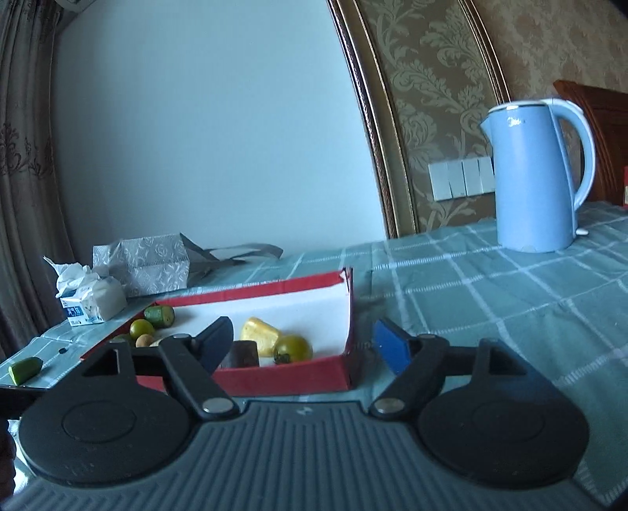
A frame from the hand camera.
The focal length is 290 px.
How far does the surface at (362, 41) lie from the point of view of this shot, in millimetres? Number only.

576

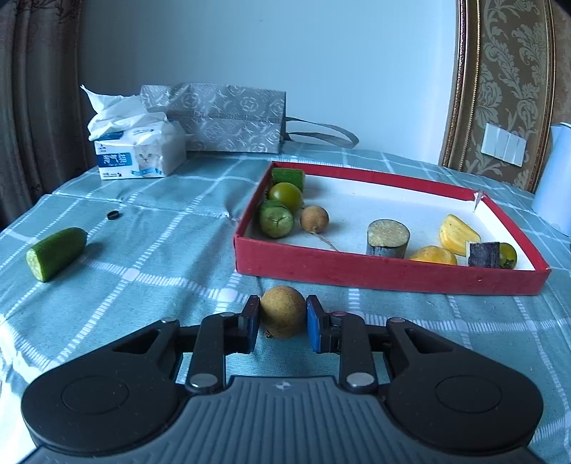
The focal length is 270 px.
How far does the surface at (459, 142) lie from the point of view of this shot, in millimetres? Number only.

570

